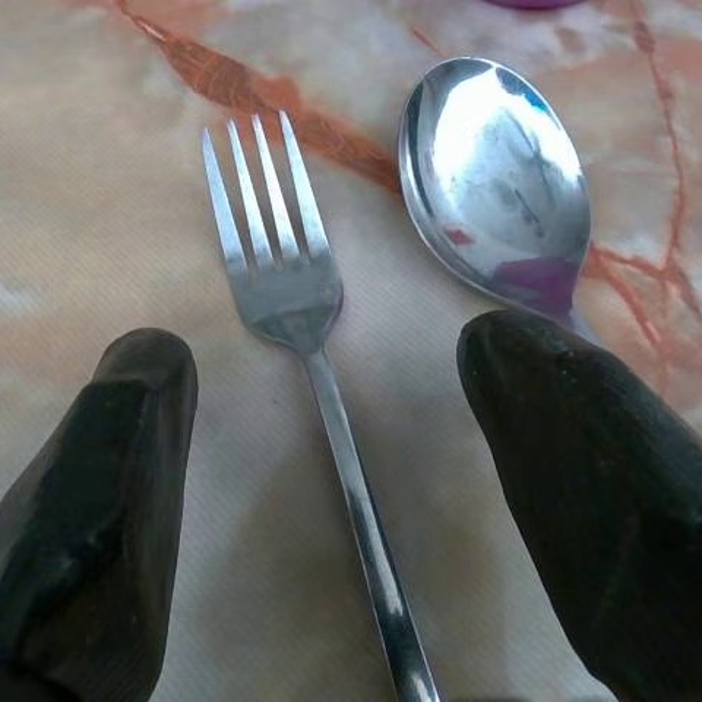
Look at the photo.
Input: Give the depth of the fork at (297, 300) relative to the camera. Reply in plain English.
Output: The distance between the lens and the fork at (297, 300) is 125 millimeters.
Input: Measure the width of the spoon at (495, 168) from the image. Reply in plain English.
Output: The spoon at (495, 168) has a width of 40 millimeters.
